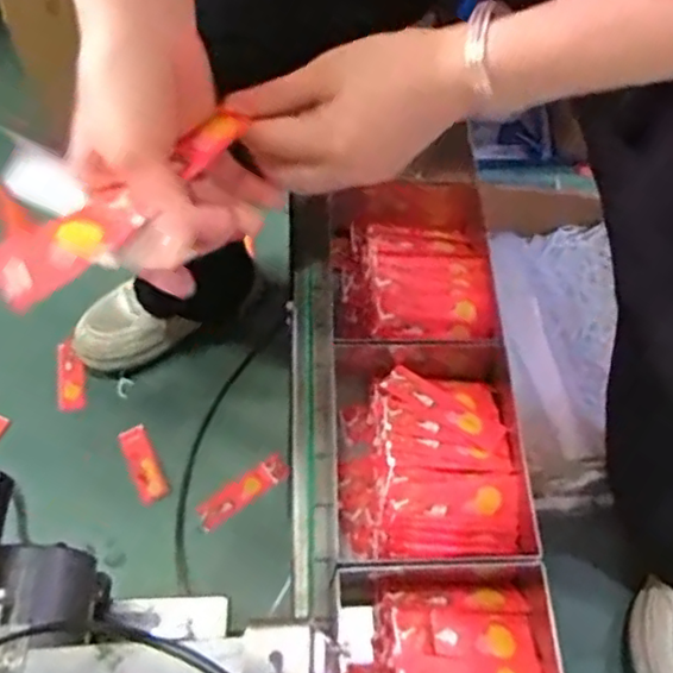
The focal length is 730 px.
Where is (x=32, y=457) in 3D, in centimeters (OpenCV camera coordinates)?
(-35.2, 13.7, 88.4)

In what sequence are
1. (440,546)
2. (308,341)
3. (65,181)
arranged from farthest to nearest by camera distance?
(308,341) → (65,181) → (440,546)

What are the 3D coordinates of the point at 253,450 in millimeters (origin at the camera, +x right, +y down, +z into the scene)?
(-97, 132, 895)

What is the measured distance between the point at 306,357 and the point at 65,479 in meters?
0.41

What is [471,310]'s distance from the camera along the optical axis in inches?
22.52

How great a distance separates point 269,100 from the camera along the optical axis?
1.236ft

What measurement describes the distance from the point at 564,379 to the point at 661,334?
0.958 feet

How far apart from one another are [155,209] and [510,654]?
0.35m

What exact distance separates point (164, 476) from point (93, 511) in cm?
8.6

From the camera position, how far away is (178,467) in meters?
0.88

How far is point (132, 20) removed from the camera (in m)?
0.32

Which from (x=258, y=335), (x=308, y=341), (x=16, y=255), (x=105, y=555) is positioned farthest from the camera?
(x=258, y=335)

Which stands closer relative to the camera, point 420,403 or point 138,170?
point 138,170

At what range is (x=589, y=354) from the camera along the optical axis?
0.88 m

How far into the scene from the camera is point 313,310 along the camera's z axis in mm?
638

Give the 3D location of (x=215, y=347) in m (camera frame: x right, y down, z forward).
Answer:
(-0.154, 0.012, 0.949)

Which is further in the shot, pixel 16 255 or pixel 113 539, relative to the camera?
pixel 113 539

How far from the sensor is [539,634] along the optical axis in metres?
0.49

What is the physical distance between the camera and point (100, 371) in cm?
92.2

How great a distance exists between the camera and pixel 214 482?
34.60 inches

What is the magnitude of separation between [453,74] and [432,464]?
0.27 meters

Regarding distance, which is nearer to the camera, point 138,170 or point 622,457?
point 138,170

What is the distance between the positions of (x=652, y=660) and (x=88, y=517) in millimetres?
616
